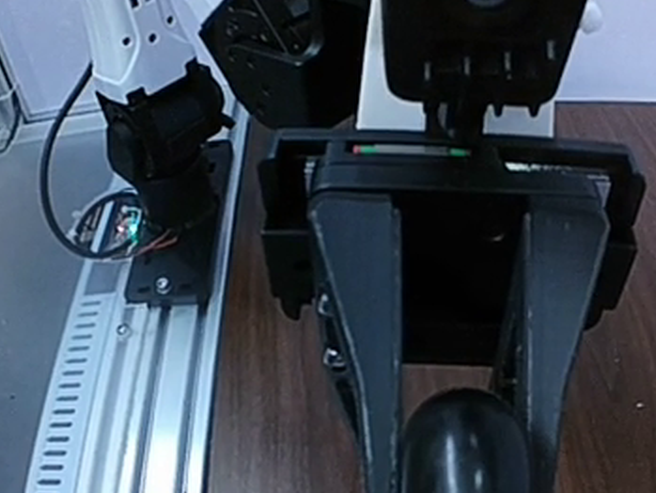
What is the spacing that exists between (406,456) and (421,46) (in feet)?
0.24

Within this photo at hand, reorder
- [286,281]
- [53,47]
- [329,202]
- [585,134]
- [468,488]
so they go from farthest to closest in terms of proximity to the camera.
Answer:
[53,47] > [585,134] > [286,281] > [329,202] > [468,488]

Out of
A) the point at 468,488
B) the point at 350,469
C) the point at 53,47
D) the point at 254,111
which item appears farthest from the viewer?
the point at 53,47

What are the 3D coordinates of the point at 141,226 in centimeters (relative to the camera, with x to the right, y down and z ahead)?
(-16.2, -1.9, 54.1)

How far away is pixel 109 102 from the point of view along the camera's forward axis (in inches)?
16.76

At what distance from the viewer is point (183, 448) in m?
0.40

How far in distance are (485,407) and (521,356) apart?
20 mm

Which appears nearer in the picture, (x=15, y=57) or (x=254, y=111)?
(x=254, y=111)

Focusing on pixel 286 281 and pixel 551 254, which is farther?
pixel 286 281

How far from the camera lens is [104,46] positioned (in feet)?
1.29

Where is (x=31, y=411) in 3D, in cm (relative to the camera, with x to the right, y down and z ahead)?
(-22.1, 11.6, 42.5)

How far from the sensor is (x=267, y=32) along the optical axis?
254mm

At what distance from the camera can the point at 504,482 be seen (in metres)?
0.10

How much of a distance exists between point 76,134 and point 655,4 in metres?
0.66

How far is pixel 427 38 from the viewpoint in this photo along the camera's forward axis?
11.1 cm

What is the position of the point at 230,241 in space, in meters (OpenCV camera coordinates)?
(-0.082, -0.004, 0.530)

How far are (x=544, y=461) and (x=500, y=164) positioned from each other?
7.3cm

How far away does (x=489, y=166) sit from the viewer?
0.15 m

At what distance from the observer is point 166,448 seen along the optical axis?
0.40 meters

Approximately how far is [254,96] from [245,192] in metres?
0.30

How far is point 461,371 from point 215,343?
178 mm

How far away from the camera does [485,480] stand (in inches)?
3.85

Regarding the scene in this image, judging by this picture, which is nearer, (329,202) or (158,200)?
(329,202)
